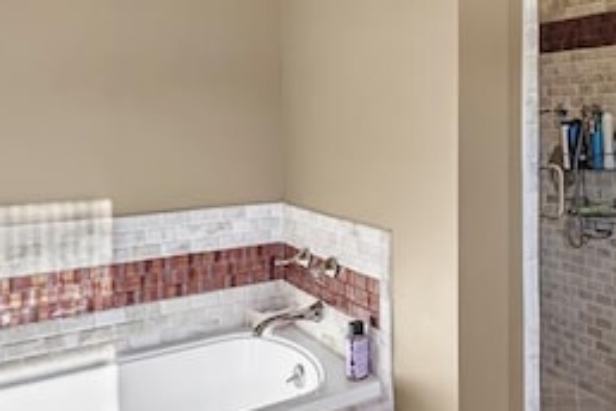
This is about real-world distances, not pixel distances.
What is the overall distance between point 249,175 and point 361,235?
726 mm

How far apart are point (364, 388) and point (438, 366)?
1.01 feet

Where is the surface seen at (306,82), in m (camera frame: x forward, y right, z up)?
(2.51, 0.01, 0.49)

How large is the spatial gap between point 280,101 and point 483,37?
123cm

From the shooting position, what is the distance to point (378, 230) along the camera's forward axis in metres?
2.08

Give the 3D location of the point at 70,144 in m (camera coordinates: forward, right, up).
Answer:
(2.48, -0.79, 0.23)

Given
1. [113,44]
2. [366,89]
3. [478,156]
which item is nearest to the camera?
[478,156]

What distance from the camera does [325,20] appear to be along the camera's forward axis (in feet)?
7.60

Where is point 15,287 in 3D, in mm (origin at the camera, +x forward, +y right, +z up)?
(2457, -917, -247)

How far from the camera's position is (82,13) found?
2.43 m

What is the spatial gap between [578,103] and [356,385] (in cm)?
145

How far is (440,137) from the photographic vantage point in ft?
5.63

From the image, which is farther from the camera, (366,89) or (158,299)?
(158,299)

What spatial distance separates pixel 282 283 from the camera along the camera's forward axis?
9.10 ft

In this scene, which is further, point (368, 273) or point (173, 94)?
point (173, 94)

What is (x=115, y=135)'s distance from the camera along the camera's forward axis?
8.30ft

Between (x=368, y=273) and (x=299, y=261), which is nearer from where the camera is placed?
(x=368, y=273)

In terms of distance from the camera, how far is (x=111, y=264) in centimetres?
256

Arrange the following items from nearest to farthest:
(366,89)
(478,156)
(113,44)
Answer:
1. (478,156)
2. (366,89)
3. (113,44)

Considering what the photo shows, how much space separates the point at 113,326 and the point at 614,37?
2.21m

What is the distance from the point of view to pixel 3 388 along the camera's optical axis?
7.88 ft

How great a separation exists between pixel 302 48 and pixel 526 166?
1100mm

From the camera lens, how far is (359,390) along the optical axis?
2.04 metres
